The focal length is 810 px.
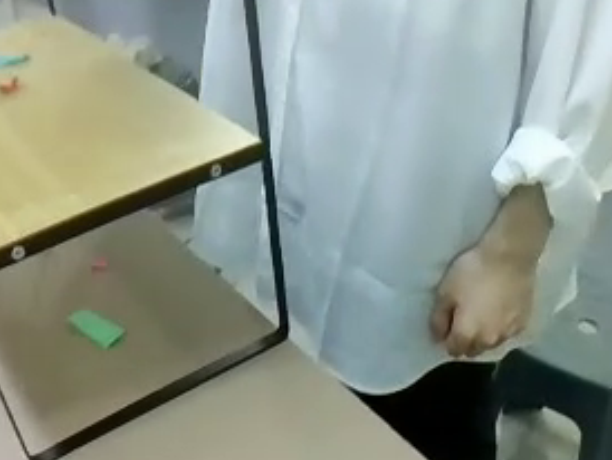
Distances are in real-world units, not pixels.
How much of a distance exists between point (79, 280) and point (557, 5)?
447 millimetres

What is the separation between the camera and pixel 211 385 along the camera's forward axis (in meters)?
0.555

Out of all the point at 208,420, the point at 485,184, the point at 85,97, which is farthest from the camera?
the point at 485,184

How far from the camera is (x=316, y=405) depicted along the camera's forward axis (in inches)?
21.09

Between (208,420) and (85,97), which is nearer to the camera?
(208,420)

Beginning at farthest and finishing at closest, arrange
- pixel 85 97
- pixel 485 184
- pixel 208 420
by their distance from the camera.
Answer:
1. pixel 485 184
2. pixel 85 97
3. pixel 208 420

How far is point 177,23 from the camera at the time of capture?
12.438 ft

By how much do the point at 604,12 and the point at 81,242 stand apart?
0.489m

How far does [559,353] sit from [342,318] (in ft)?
1.876

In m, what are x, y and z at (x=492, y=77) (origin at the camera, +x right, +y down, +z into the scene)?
(0.148, -0.123, 0.622)

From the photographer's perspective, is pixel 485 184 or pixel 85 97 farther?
pixel 485 184

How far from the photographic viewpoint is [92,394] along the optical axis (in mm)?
553

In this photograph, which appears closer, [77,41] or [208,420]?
[208,420]

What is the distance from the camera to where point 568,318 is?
127.4 centimetres

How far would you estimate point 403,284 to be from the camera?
72.4 centimetres

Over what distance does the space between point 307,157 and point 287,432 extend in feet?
1.004

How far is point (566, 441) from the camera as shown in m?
1.437

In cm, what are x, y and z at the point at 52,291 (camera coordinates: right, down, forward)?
(-21.5, 5.0, 65.8)

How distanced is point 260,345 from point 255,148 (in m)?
0.157

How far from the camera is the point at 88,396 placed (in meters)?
0.553

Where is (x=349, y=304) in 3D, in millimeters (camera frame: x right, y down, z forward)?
(42, 71, 764)

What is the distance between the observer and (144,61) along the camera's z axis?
2.305 metres

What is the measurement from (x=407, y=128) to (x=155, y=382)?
287 mm
